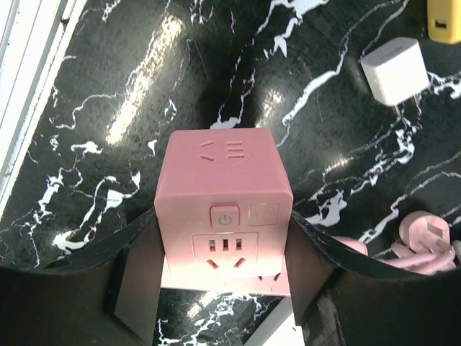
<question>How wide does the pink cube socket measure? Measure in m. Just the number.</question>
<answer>0.058</answer>
